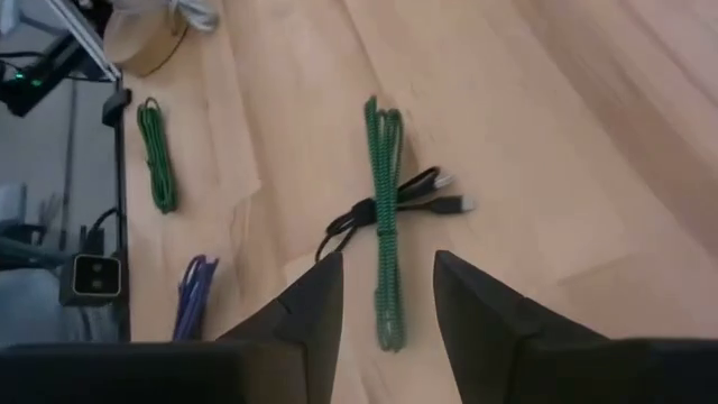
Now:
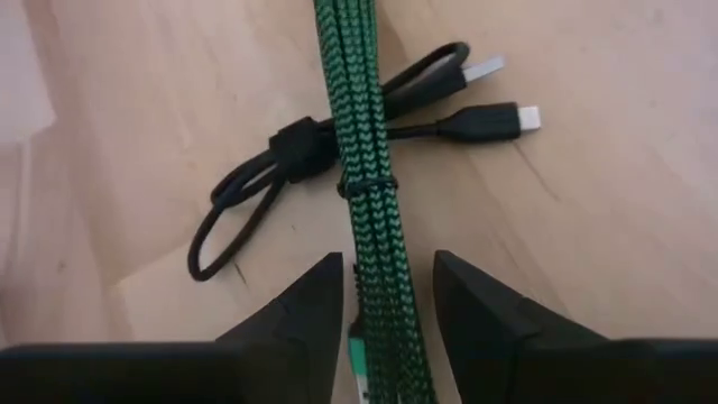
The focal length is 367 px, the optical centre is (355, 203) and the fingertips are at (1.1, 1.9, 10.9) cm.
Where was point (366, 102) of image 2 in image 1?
[387, 194]
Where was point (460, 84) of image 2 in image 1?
[434, 188]
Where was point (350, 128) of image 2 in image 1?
[381, 209]
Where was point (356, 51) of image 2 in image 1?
[384, 169]
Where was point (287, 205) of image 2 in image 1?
[358, 237]
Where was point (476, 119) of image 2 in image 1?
[442, 204]
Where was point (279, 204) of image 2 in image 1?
[355, 236]
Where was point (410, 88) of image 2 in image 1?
[412, 187]
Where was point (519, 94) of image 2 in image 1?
[467, 191]
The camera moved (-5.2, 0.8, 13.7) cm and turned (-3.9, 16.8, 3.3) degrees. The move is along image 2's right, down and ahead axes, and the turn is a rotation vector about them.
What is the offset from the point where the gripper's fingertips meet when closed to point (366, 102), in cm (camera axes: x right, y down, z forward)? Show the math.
In image 1: (387, 194)
Lens distortion: small
With the camera's turn undone = (387, 194) rotated by (3.9, -16.8, -3.3) degrees = (277, 170)
Shift in x = 277 - 366 = -89 px
Pixels from centre = 277 - 355 = -78 px
Depth = (focal length × move right - pixels from centre × move ahead) / shift = (367 × (-5.2) - (-78) × 13.7) / (-89) = (-1908.4 - (-1068.6)) / (-89) = -839.8 / (-89) = 9.4 cm
Right of the camera = (x - centre x) × depth / focal length = (366 - 355) × 9.4 / 367 = 0.3 cm
Down from the camera = (y - centre y) × depth / focal length = (102 - 203) × 9.4 / 367 = -2.6 cm
Offset = (right, down, depth) - fingertips = (0.3, -2.6, 9.4) - (1.1, 1.9, 10.9) = (-0.8, -4.5, -1.5) cm
Would the fingertips close on that exact spot? no
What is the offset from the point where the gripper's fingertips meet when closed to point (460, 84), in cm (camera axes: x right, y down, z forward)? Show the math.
In image 1: (434, 188)
Lens distortion: small
With the camera's turn undone = (434, 188) rotated by (3.9, -16.8, -3.3) degrees = (324, 162)
Shift in x = 324 - 460 = -136 px
Pixels from centre = 324 - 355 = -31 px
Depth = (focal length × move right - pixels from centre × move ahead) / shift = (367 × (-5.2) - (-31) × 13.7) / (-136) = (-1908.4 - (-424.7)) / (-136) = -1483.7 / (-136) = 10.9 cm
Right of the camera = (x - centre x) × depth / focal length = (460 - 355) × 10.9 / 367 = 3.1 cm
Down from the camera = (y - centre y) × depth / focal length = (84 - 203) × 10.9 / 367 = -3.5 cm
Offset = (right, down, depth) - fingertips = (3.1, -3.5, 10.9) - (1.1, 1.9, 10.9) = (2.0, -5.4, 0.0) cm
Would the fingertips close on that exact spot? no
